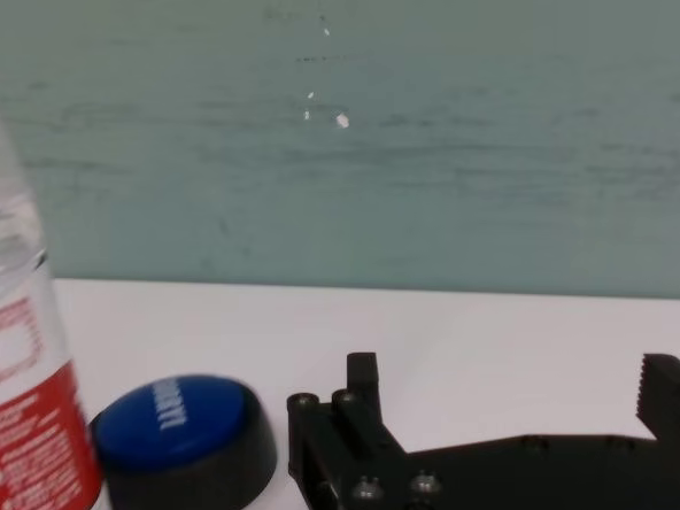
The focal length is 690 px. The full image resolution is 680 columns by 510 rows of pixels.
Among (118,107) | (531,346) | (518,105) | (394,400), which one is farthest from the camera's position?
(118,107)

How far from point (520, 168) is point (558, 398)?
0.161 meters

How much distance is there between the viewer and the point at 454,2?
1.408 feet

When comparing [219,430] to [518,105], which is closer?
[219,430]

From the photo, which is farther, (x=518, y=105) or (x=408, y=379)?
(x=518, y=105)

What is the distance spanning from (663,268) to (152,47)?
1.250 ft

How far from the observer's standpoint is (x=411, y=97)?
458 mm

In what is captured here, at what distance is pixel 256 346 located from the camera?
0.445 metres

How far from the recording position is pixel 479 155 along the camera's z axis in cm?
45.7

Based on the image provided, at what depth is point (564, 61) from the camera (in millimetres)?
421

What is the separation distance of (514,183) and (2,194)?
1.072 ft

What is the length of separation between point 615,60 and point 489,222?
0.407ft

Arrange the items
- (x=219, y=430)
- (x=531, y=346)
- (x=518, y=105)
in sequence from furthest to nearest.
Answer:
(x=518, y=105), (x=531, y=346), (x=219, y=430)

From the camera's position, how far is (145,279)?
0.584 m

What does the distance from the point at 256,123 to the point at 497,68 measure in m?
0.172

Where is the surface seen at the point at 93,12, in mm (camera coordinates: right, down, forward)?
(-178, -175, 510)

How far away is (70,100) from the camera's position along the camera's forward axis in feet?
1.784

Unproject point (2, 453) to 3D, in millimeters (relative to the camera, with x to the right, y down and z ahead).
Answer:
(-104, 61, 216)

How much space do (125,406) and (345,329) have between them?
176 mm

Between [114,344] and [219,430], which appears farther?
[114,344]

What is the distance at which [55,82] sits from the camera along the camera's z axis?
0.542 meters

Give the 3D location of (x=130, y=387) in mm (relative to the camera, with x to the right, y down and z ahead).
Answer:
(-123, 78, 410)

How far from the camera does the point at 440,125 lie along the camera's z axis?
0.458 m
